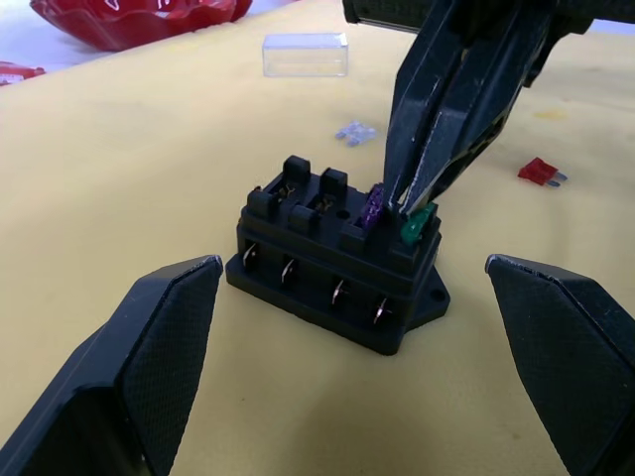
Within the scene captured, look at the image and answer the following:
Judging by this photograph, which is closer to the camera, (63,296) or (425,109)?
(425,109)

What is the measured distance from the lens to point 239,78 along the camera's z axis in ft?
1.002

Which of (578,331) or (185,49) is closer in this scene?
(578,331)

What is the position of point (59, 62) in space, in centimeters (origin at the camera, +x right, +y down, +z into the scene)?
(-25.1, -16.6, 38.2)

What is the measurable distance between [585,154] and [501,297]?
0.568 ft

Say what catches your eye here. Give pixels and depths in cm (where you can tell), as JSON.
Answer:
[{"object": "green fuse", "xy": [417, 226], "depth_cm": 11.6}, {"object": "red fuse", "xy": [541, 172], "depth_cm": 19.7}, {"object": "clear cover", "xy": [306, 55]}, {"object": "black fuse box", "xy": [336, 283], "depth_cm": 12.8}, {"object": "purple fuse", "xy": [374, 207], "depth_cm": 12.4}]

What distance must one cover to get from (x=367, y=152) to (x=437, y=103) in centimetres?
10.9

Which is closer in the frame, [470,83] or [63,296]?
[470,83]

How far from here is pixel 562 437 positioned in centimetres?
7.0

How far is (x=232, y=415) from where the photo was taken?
105 millimetres

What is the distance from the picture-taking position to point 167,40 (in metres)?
0.397

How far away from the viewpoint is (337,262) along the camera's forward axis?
0.410 ft

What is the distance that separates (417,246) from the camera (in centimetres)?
11.8

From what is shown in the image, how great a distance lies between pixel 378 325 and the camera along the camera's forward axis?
0.124 meters

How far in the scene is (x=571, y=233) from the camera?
0.539 ft

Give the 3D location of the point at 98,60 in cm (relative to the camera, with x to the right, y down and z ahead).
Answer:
(-19.4, -15.4, 34.9)

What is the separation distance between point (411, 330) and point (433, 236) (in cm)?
3.2

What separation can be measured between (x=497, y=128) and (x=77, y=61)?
1.361ft
